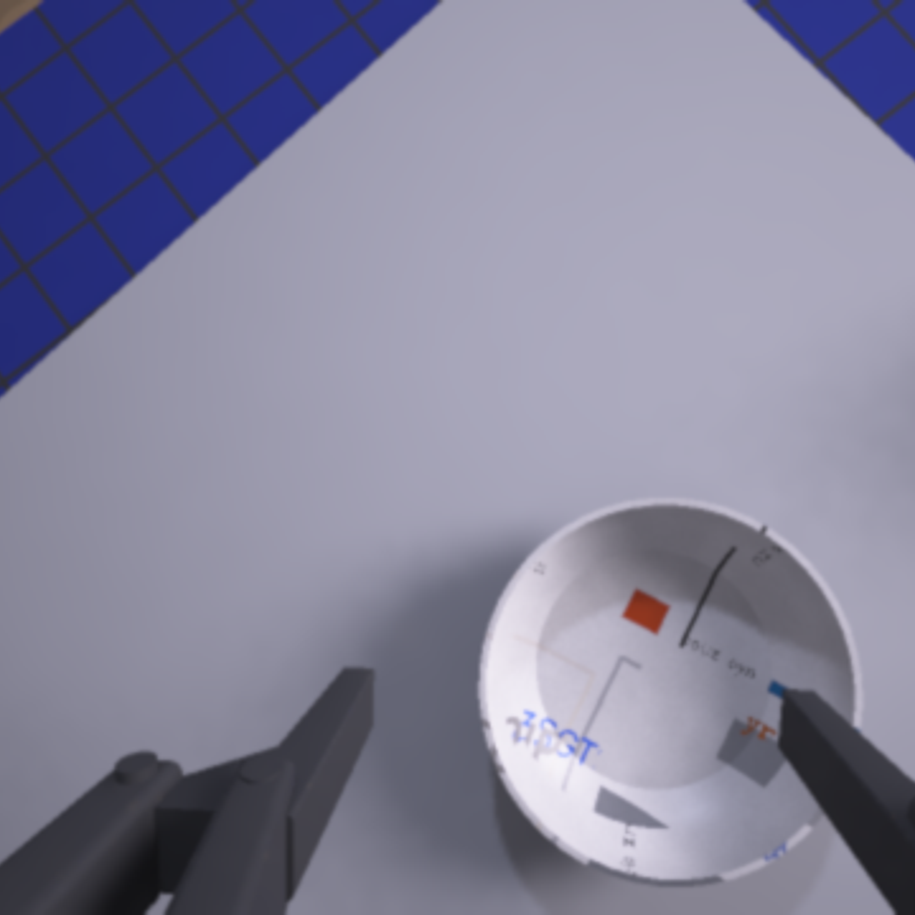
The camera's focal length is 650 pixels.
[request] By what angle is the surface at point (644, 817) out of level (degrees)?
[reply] 41
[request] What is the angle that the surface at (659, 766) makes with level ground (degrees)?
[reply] 0
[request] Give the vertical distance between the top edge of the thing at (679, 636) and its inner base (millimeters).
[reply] 20
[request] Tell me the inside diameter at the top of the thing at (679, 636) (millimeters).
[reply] 88
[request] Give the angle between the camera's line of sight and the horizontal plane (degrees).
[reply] 82
